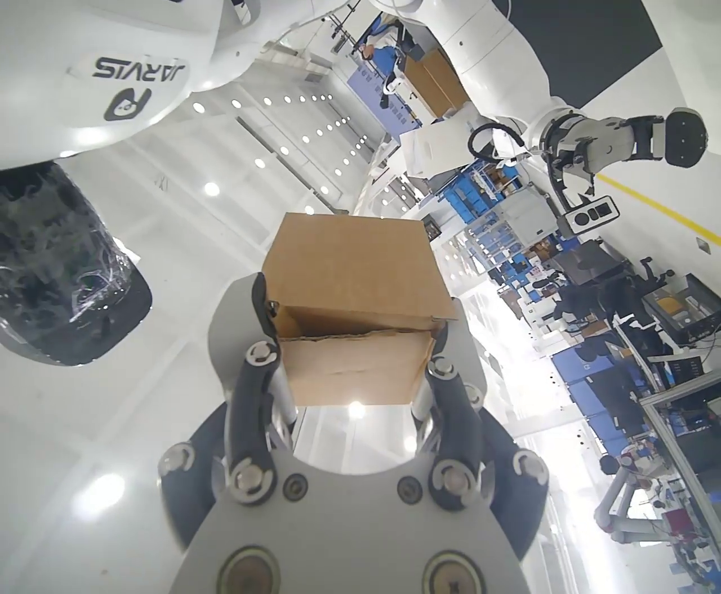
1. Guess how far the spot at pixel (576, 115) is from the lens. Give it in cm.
Close to 32.3 centimetres.
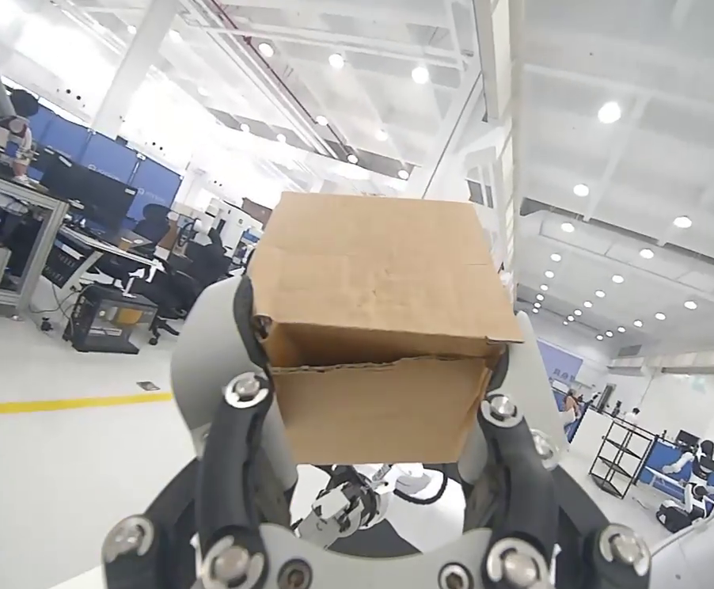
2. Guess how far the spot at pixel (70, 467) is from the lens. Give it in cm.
Close to 159.6 centimetres.
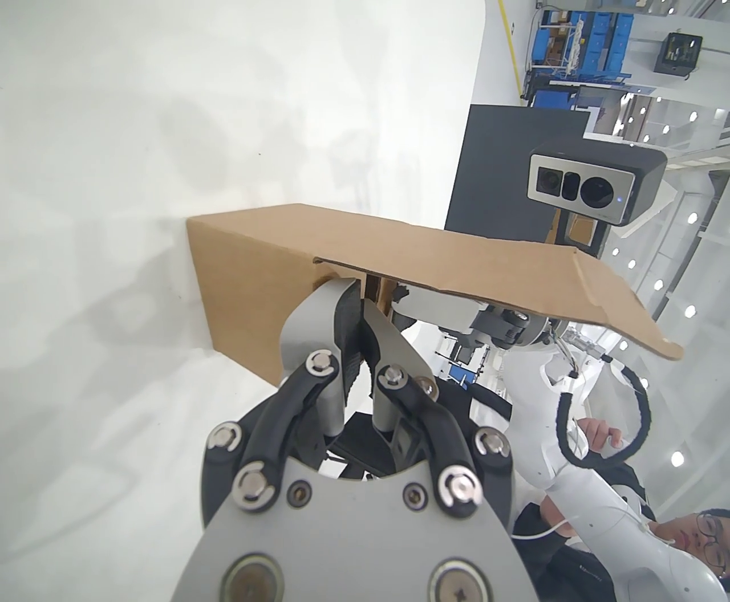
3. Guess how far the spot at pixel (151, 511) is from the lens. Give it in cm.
Close to 15.8 centimetres.
